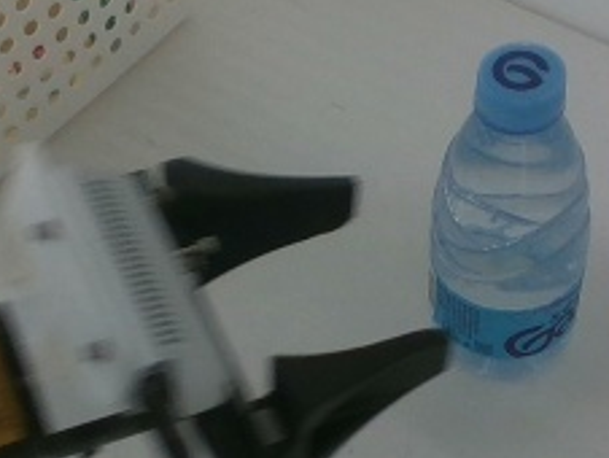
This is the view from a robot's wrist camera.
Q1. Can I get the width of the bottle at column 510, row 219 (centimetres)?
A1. Roughly 6.1 centimetres.

